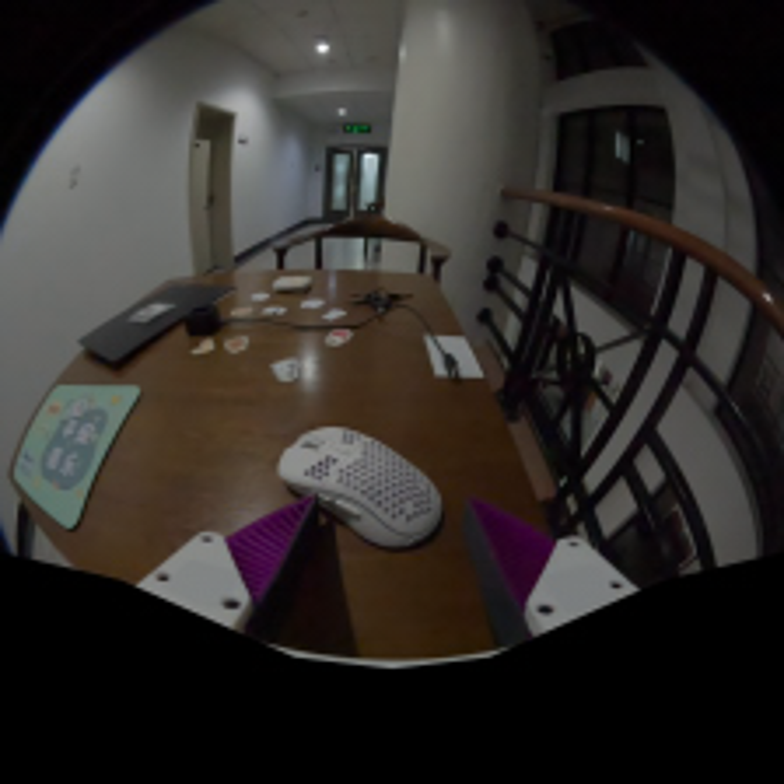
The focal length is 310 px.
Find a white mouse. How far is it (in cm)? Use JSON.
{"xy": [355, 477], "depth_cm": 18.5}
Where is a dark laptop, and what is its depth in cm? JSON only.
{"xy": [138, 337], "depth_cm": 35.1}
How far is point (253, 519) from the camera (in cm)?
18.7
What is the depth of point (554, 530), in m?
0.78
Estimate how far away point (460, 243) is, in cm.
134.1
